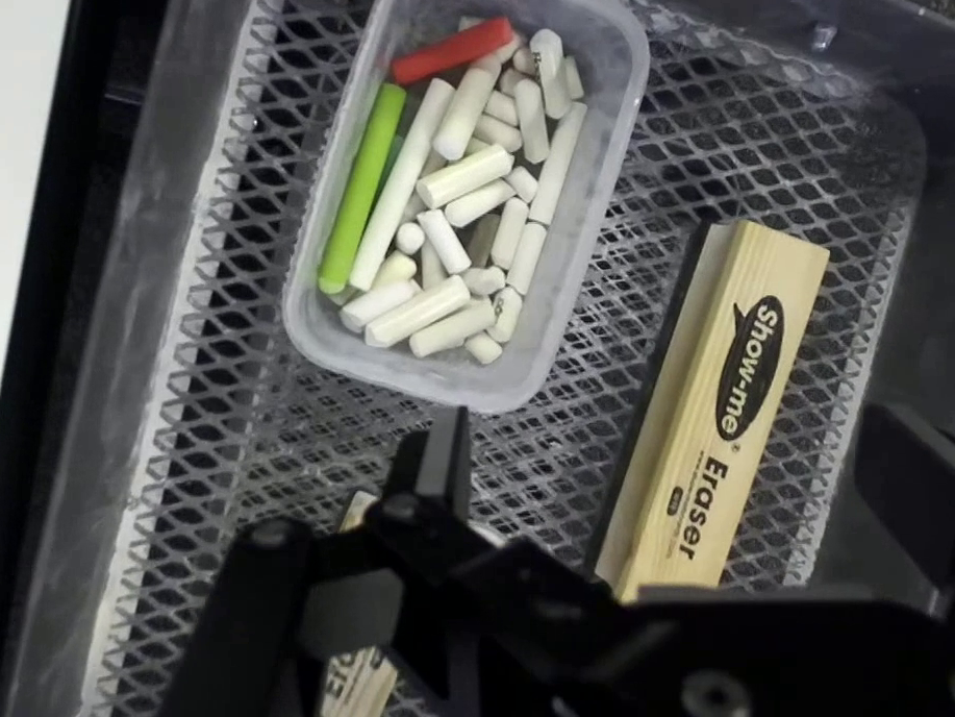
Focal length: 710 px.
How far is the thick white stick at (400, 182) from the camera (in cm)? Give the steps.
Actual span ≈ 7.9 cm
Endpoints: (357, 288), (442, 81)
Span in pixels = √((442 − 357)² + (288 − 81)²) = 224 px
Depth = focal length × actual span / span in pixels = 710 × 7.9 / 224 = 25.0 cm
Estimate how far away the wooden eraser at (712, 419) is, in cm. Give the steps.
Actual span ≈ 3.9 cm
Endpoints: (673, 406), (768, 438)
Span in pixels = √((768 − 673)² + (438 − 406)²) = 100 px
Depth = focal length × actual span / span in pixels = 710 × 3.9 / 100 = 27.7 cm
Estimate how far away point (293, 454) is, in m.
0.275
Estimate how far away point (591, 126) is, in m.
0.269
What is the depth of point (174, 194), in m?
0.231
